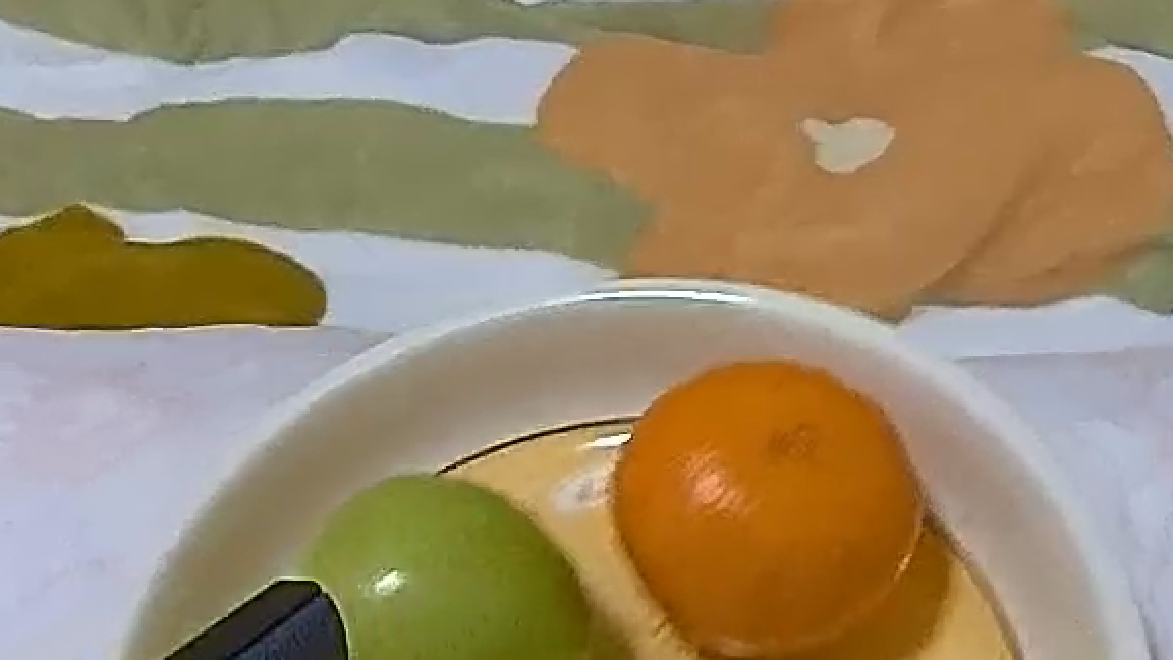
In the camera image, is it false that the green apple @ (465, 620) isn't on the small orange @ (760, 500)'s right?
Answer: No.
To decrease the gap between the green apple and the small orange @ (760, 500) by moving only the green apple, do I sweep it left or right in the image?
Answer: Right.
